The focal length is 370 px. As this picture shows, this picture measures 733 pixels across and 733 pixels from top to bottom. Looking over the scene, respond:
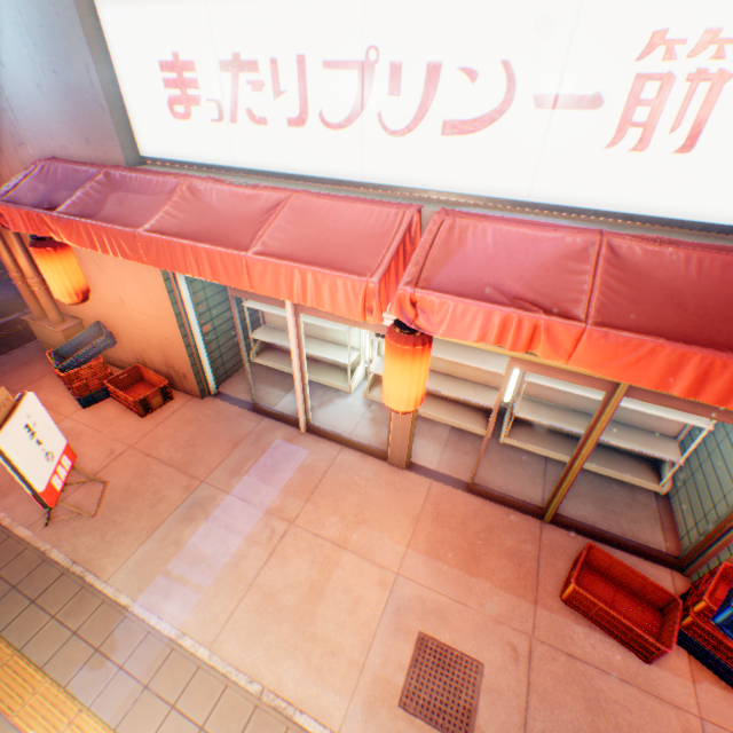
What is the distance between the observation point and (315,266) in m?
2.99

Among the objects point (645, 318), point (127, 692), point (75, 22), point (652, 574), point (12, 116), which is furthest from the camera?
point (12, 116)

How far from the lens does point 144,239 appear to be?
3.56 meters

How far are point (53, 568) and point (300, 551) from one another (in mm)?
2880

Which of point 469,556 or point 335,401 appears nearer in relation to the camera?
point 469,556

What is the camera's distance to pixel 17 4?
3854mm

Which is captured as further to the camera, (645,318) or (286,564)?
(286,564)

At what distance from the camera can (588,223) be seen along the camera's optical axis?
3020 mm

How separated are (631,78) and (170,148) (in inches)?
179

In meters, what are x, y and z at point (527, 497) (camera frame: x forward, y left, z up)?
(5.23, -2.30, -1.87)

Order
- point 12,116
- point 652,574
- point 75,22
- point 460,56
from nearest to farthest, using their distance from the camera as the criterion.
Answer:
1. point 460,56
2. point 75,22
3. point 652,574
4. point 12,116

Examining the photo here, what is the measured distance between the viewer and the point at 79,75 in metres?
4.01

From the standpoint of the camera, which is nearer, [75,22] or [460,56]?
[460,56]

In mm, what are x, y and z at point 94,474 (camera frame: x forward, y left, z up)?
(5145, 3818, -1519)

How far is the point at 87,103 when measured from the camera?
4.18 metres

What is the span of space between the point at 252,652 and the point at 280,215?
4.31m

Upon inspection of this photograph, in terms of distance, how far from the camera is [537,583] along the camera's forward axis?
4312 mm

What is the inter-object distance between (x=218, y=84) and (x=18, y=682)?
20.0 feet

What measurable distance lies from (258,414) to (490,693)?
191 inches

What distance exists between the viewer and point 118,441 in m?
5.87

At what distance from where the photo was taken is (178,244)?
342 cm

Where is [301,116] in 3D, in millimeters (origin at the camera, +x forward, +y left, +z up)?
(3492, 617, 2385)

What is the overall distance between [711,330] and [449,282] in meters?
1.66
